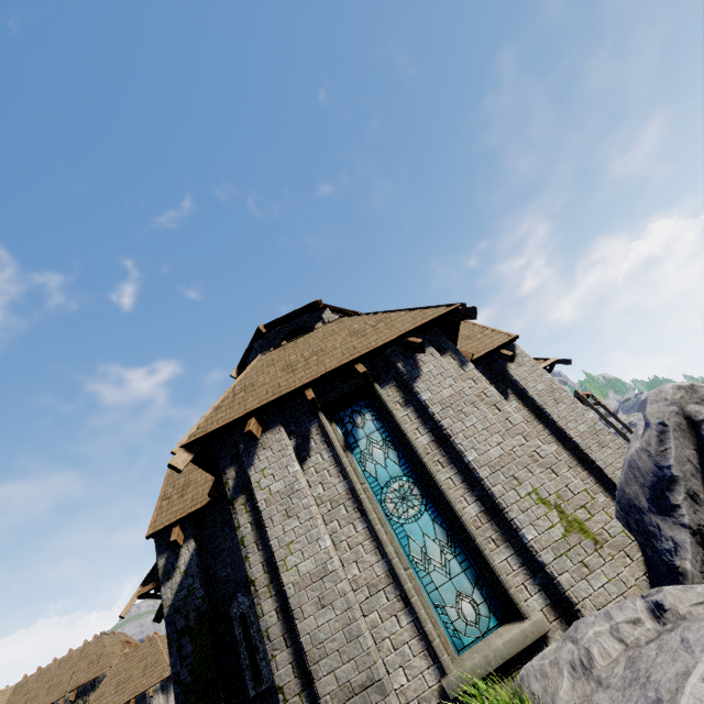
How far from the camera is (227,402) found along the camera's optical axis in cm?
861

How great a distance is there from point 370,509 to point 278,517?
5.52ft

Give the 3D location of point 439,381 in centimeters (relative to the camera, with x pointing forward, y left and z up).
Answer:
(761, -189, -63)

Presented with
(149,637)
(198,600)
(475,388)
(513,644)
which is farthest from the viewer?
(149,637)

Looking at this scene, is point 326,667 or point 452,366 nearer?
point 326,667

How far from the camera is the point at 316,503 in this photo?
6.80m

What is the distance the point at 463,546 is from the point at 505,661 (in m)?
1.54

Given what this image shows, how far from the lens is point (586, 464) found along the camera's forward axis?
917cm

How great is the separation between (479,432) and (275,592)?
4598 mm

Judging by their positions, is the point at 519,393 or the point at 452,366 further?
the point at 519,393

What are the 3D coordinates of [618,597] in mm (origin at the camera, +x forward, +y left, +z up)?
(5117, -3878, -3574)

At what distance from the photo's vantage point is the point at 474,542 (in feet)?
19.5

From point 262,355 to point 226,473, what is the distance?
4438 millimetres

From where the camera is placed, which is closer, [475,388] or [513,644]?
[513,644]

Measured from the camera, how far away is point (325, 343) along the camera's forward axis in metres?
9.68

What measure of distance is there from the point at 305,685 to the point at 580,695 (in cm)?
366

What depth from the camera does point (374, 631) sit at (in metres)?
5.47

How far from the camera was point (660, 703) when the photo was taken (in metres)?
2.92

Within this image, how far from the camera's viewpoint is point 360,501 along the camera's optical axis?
6551 mm

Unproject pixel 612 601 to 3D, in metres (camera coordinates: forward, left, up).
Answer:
(5.11, -3.78, -3.62)

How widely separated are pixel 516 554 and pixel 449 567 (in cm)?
111

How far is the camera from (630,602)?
15.0 ft

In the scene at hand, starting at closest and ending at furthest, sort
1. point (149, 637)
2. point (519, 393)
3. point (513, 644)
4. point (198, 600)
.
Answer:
point (513, 644) < point (198, 600) < point (519, 393) < point (149, 637)
